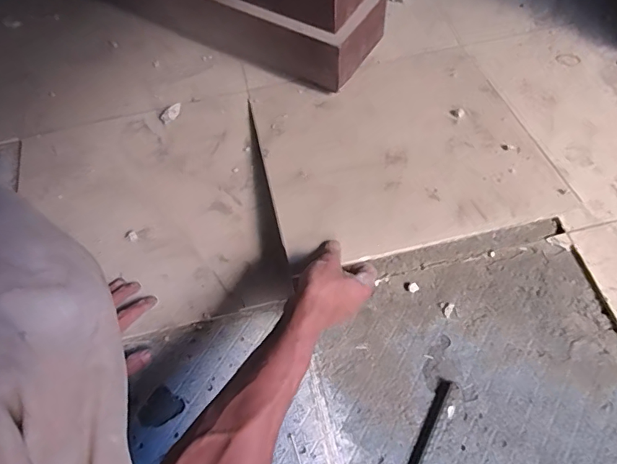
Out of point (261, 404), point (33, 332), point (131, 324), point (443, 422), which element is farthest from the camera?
point (131, 324)

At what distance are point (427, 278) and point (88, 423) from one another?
0.470 m

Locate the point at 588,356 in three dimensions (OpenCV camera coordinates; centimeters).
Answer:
(35.6, 15.8, 58.4)

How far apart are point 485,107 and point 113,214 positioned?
0.606 meters

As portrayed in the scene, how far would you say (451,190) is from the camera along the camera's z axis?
63.7cm

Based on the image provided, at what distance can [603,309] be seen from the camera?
2.000 feet

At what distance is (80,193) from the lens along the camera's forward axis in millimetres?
724

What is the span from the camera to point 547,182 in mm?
626

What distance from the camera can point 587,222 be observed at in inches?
25.79

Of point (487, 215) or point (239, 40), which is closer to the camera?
point (487, 215)

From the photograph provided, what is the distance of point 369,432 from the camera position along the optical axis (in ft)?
1.818

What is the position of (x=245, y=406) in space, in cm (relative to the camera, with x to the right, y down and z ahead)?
(-5.6, 15.4, 40.8)

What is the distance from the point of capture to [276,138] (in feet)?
2.422

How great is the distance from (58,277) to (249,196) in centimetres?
47.6

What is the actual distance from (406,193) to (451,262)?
0.386 feet

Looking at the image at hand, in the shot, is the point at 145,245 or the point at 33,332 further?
the point at 145,245

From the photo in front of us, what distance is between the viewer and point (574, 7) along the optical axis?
86.4 cm

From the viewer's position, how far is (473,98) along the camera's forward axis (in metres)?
0.747

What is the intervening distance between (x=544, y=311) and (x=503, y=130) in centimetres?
27.3

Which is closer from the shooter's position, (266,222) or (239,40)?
(266,222)

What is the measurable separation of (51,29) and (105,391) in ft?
2.857

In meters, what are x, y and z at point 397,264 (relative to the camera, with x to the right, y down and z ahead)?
(0.126, 0.046, 0.653)

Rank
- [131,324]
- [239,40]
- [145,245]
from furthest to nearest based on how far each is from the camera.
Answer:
[239,40] > [145,245] > [131,324]
